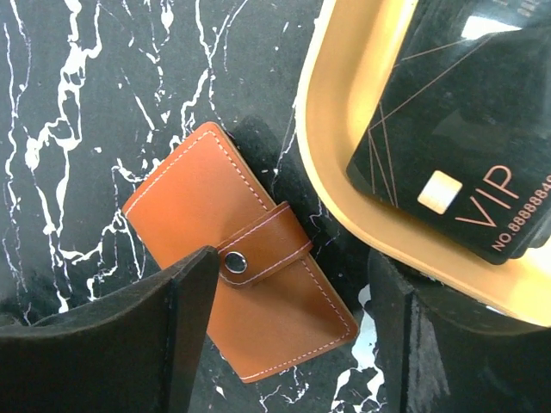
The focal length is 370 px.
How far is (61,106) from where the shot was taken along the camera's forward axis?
0.211 m

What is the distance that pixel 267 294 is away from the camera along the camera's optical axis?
0.513 ft

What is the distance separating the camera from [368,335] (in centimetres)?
16.2

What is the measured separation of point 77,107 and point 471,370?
21.6 cm

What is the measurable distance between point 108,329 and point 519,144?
0.104m

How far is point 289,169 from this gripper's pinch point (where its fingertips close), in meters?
0.035

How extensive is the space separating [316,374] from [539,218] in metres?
0.131

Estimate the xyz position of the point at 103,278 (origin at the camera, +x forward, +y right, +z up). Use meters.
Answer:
(0.240, -0.105, -0.045)

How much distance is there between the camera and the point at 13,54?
21.7 centimetres

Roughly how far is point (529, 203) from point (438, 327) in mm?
51

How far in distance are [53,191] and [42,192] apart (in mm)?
11

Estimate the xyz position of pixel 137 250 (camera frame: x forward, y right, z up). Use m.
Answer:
(0.218, -0.077, -0.025)

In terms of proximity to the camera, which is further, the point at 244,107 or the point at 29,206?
the point at 29,206

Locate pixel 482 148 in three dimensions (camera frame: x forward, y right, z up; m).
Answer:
(0.095, 0.056, 0.016)

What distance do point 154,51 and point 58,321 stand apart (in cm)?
13.2

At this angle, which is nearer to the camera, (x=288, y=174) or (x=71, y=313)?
(x=71, y=313)

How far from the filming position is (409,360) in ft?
0.289

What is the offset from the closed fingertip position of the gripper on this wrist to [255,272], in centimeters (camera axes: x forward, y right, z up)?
(0.2, -1.4, -0.7)

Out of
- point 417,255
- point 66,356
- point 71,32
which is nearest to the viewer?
point 66,356

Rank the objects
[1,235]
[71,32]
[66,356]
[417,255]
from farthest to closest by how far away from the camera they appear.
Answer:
[1,235], [71,32], [417,255], [66,356]

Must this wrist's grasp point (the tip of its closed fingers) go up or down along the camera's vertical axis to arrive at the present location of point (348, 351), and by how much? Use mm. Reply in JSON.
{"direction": "down", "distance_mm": 48}

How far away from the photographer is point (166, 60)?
6.72 inches

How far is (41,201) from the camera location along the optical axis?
0.808 feet

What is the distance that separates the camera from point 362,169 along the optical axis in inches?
4.46

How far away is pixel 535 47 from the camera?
0.274 feet

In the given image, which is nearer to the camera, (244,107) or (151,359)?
(151,359)

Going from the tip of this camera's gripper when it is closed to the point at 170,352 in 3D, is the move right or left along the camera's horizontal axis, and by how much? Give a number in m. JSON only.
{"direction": "left", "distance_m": 0.033}
